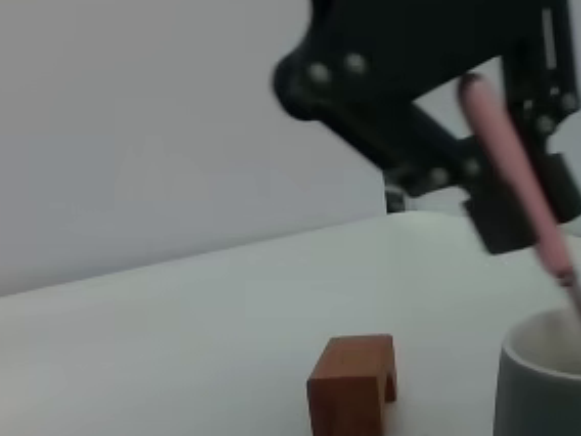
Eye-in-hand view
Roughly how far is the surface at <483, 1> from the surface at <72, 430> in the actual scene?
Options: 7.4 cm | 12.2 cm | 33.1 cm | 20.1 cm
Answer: 33.1 cm
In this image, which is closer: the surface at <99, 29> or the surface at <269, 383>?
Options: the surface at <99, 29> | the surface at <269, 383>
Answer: the surface at <269, 383>
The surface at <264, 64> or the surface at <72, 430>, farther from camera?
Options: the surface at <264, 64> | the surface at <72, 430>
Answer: the surface at <264, 64>
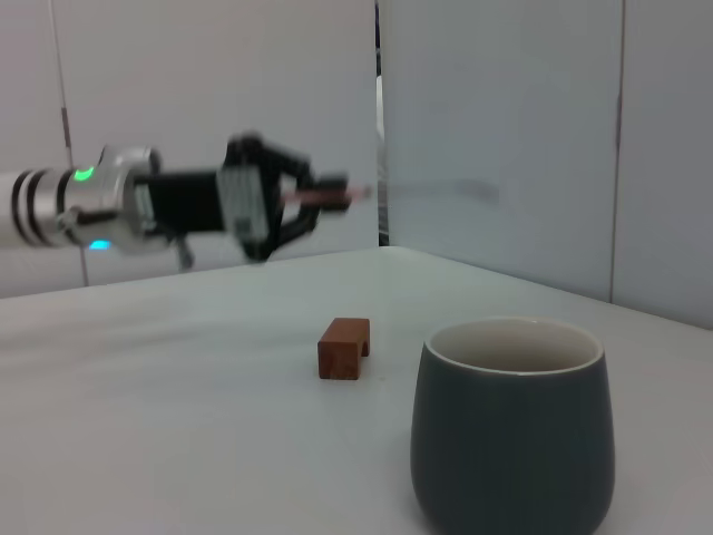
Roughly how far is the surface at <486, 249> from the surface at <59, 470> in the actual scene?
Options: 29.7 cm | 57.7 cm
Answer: 57.7 cm
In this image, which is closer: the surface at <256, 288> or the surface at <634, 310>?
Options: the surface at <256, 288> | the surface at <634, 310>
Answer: the surface at <634, 310>
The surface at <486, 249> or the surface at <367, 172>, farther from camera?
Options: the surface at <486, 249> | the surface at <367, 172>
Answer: the surface at <367, 172>
